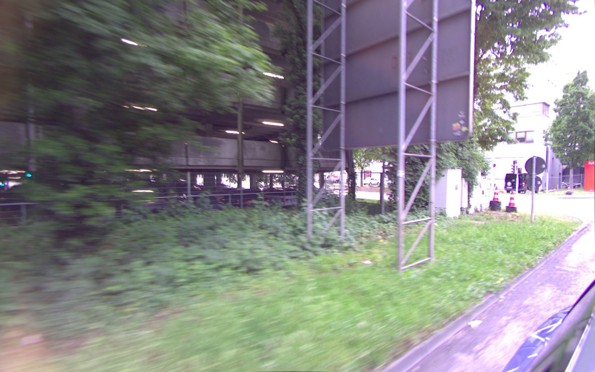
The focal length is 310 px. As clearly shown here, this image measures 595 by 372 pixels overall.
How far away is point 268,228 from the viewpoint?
8.20 metres

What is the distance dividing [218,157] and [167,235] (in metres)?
6.13

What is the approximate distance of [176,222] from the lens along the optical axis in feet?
35.4

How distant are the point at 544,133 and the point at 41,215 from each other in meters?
57.9

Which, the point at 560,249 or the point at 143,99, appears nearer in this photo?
the point at 143,99

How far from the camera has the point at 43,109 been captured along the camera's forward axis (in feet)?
11.3

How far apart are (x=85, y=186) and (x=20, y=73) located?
58.1 inches

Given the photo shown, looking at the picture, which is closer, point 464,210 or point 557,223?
point 557,223

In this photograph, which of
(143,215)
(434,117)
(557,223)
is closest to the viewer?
(434,117)

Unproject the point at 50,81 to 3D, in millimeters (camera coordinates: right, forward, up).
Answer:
(-2830, 3576, 1126)

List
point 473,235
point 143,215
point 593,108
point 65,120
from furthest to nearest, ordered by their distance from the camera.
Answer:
point 593,108
point 143,215
point 473,235
point 65,120

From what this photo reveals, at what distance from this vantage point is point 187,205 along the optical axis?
1186cm

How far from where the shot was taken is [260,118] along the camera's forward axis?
1896 centimetres

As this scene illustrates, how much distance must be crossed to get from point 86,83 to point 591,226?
14.5 meters

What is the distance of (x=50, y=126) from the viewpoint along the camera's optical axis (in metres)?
3.63

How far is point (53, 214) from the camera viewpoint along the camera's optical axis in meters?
3.74

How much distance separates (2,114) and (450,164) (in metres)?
10.8

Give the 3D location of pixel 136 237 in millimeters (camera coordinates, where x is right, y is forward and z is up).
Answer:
(-4142, 8117, -1411)

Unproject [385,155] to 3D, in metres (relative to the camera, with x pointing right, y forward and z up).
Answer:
(3.01, 10.02, 0.84)

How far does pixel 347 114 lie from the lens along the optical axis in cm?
671

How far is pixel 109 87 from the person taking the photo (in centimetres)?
378

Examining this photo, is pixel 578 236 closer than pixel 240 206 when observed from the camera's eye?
Yes

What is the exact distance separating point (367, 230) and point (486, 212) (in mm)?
7631
